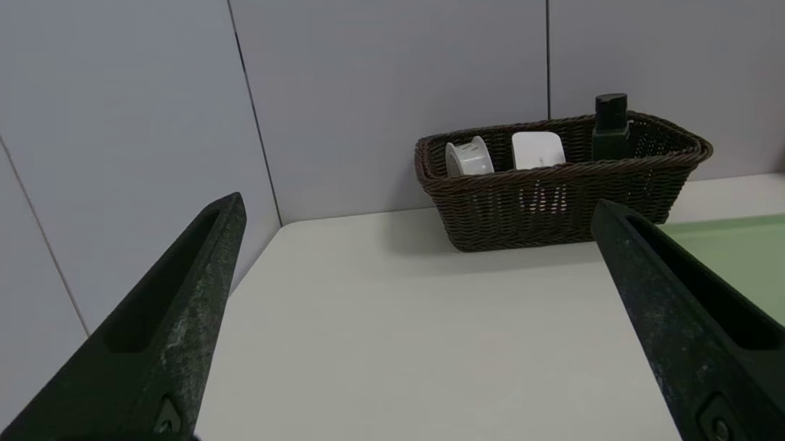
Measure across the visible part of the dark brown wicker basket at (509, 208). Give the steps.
Physical size ≈ 25.9 cm
Edges: (430, 196), (696, 165)
Size in the image = √((696 - 430)² + (196 - 165)²) = 268 px
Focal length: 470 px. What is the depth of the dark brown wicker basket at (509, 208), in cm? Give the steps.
Distance from the camera = focal length × physical size / size in the image = 470 × 25.9 / 268 = 45.4 cm
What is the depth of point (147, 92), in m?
0.41
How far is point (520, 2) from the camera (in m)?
0.57
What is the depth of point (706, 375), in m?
0.08
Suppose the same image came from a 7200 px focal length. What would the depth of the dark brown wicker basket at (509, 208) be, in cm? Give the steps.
Distance from the camera = focal length × physical size / size in the image = 7200 × 25.9 / 268 = 695.8 cm
